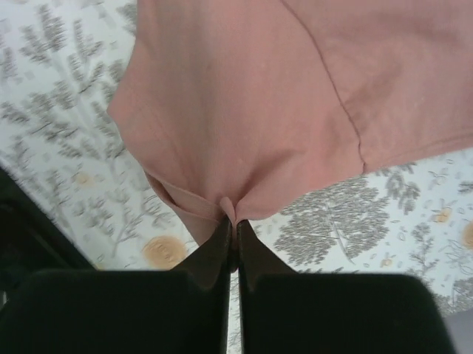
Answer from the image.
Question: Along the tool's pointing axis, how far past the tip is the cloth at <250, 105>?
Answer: Looks like 9.0 cm.

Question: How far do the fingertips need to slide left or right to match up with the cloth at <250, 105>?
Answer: From here, 1.0 cm right.

